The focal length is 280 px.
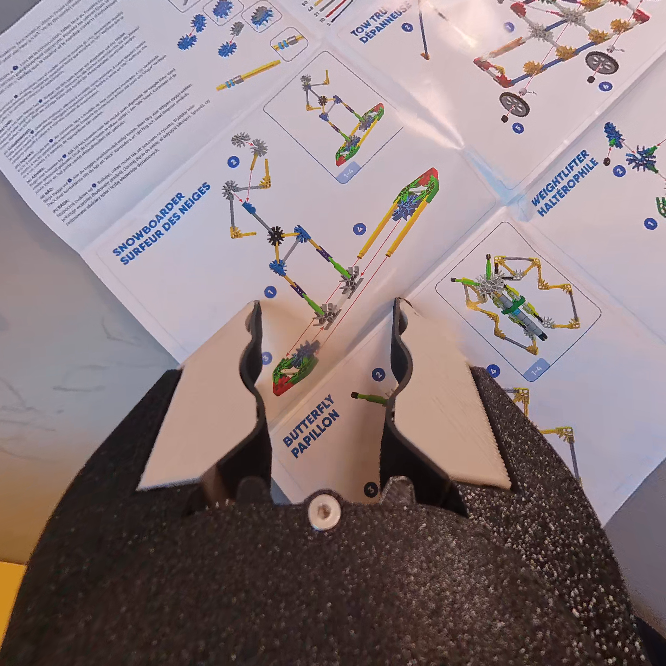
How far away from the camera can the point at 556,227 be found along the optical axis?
155 millimetres

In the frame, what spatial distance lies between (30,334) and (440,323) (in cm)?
22.2

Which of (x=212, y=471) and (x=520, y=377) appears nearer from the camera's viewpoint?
(x=212, y=471)

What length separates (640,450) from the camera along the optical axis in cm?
14.2

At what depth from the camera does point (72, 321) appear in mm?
155

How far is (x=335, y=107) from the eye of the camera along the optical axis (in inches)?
6.42

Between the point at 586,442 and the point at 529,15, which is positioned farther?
the point at 529,15

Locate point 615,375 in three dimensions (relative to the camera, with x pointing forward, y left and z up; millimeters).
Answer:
(146, -146, -22)

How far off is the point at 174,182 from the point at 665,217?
0.272 metres

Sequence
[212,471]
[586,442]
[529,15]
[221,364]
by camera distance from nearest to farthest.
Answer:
[212,471], [221,364], [586,442], [529,15]

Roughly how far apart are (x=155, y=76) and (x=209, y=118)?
0.142 ft

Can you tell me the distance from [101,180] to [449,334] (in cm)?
21.3

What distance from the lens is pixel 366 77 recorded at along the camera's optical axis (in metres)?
0.164

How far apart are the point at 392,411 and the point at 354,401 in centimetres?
7.1

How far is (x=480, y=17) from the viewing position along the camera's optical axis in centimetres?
16.7

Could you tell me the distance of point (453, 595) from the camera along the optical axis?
0.043m

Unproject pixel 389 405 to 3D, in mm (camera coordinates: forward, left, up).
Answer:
(81, -16, -21)

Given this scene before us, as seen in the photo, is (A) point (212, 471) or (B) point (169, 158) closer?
(A) point (212, 471)

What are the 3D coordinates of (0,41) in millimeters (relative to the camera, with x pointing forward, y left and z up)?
(171, 201, 177)

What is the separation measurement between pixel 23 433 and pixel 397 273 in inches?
8.50

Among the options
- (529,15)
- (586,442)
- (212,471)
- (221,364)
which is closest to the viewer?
(212,471)

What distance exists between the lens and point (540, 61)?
0.164 metres

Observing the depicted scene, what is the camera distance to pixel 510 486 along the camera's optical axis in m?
0.060
